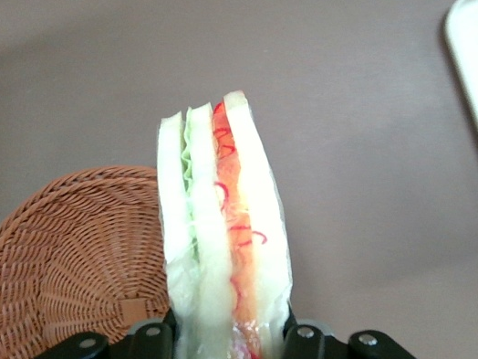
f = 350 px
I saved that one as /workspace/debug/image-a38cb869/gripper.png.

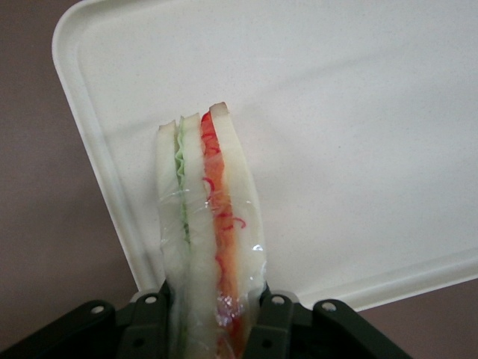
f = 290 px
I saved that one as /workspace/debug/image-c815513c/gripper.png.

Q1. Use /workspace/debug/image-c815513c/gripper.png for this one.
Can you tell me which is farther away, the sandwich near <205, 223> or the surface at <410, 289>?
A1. surface at <410, 289>

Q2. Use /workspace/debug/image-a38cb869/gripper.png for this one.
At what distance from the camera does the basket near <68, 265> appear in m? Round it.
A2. 0.37

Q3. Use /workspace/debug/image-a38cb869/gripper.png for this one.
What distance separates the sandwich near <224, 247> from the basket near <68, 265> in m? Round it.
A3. 0.30

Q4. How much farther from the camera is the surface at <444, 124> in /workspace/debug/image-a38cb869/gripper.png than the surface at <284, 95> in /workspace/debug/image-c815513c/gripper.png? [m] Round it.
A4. 0.13

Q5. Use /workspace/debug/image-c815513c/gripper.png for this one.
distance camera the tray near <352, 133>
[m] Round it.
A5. 0.22

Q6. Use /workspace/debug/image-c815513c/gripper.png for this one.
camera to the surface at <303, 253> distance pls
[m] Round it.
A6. 0.23

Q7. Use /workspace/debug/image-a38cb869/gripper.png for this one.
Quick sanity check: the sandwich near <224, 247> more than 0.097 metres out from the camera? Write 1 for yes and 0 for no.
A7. 1

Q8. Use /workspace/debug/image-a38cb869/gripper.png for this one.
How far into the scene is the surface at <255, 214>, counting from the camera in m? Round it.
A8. 0.14

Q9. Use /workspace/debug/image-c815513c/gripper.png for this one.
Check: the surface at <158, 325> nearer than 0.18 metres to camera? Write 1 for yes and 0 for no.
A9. 1

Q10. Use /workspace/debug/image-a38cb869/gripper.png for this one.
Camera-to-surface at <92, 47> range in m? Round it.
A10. 0.39

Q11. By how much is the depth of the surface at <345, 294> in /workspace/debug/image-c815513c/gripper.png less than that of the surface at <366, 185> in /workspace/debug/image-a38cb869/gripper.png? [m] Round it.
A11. 0.11

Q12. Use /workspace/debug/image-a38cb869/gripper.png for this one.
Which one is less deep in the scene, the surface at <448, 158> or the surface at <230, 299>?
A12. surface at <230, 299>

